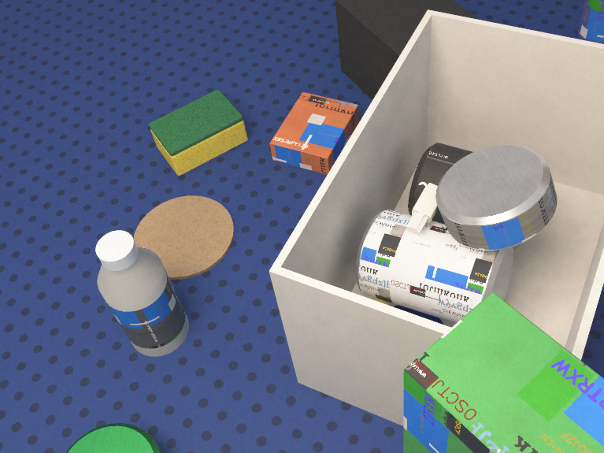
The depth of the coaster at (187, 235) exceeds that of the bottle at (140, 295) by 15 cm.
The distance of the box at (315, 132) from the coaster at (187, 235) is about 17 cm.
Between the box at (315, 132) and the can at (427, 268), the one that lies farther from the camera is the box.
